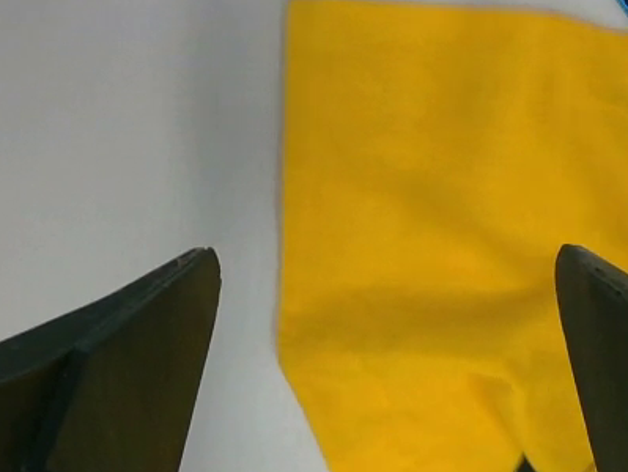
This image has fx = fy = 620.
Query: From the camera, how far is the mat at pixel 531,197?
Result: Around 30.5 cm.
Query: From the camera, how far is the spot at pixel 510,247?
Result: Around 31.0 cm.
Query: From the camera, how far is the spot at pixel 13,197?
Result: Around 31.3 cm.
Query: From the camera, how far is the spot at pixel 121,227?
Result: Around 31.4 cm.
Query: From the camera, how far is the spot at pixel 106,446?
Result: Around 9.8 cm.
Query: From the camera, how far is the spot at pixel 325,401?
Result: Around 32.8 cm.
